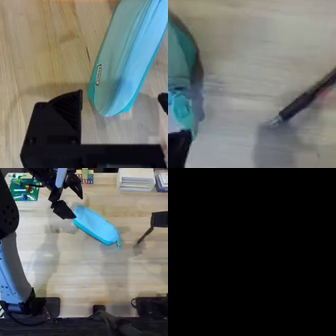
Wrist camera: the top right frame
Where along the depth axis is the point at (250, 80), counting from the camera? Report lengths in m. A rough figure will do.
~0.39 metres
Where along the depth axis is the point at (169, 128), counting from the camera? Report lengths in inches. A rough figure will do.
~16 inches
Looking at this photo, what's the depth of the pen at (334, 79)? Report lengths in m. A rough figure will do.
~0.37 metres
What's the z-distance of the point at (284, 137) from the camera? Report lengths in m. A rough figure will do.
~0.38 metres
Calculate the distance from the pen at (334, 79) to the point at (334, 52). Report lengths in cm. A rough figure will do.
~3 centimetres
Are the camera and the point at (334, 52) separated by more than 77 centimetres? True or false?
false
